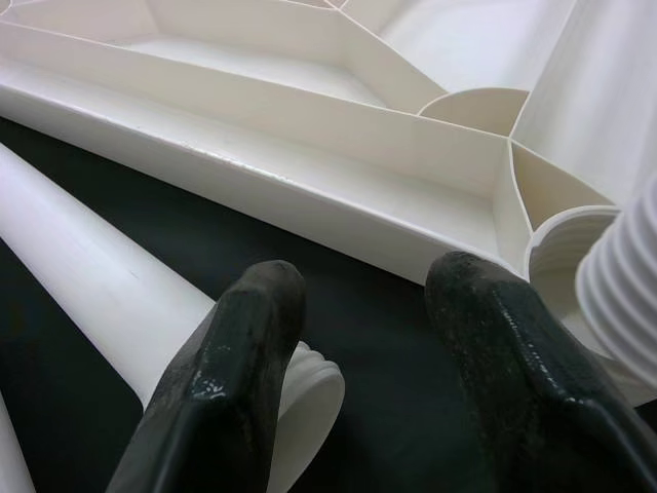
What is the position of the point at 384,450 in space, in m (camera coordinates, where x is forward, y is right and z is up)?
(0.117, 0.014, -0.057)

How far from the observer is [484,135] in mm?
161

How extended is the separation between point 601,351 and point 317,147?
15.9 centimetres

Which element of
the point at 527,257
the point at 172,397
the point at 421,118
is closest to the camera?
the point at 172,397

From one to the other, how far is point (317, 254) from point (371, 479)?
91 mm

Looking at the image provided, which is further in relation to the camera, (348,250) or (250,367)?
(348,250)

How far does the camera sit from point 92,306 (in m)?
0.134

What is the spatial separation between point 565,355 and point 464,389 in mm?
26

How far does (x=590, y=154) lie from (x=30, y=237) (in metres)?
0.236

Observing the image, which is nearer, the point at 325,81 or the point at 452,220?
the point at 452,220

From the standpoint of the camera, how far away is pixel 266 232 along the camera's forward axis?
189 mm

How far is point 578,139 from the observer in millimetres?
194

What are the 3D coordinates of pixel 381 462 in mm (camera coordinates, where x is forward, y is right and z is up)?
(116, 13, -60)

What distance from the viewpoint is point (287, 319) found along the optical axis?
0.081 m

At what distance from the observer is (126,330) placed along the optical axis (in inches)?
4.74

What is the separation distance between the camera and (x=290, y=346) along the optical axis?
0.276 ft

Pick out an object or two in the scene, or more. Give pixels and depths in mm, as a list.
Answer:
- loose leg (92,276): 139 mm

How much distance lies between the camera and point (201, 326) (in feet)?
0.225
